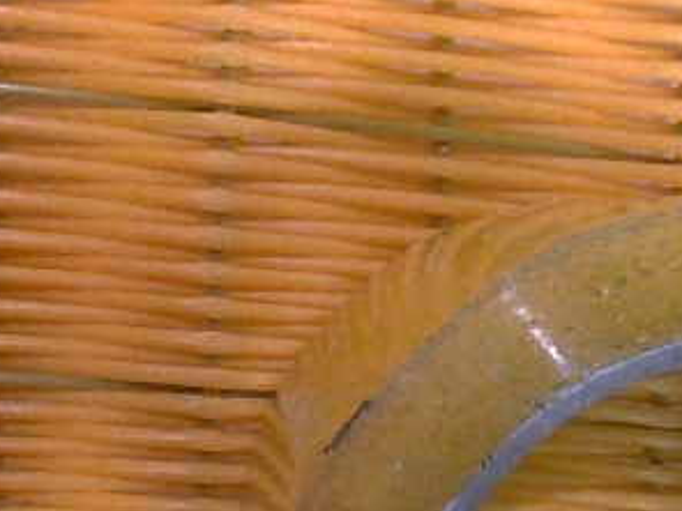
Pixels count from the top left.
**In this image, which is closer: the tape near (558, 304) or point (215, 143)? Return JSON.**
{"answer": "tape near (558, 304)"}

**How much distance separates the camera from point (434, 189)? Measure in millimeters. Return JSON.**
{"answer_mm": 153}

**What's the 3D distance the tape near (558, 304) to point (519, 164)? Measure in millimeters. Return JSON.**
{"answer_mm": 63}

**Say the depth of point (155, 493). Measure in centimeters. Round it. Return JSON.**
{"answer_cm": 14}

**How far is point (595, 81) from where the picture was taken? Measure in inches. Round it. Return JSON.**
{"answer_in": 6}

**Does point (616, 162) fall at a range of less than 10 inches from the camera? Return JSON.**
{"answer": true}

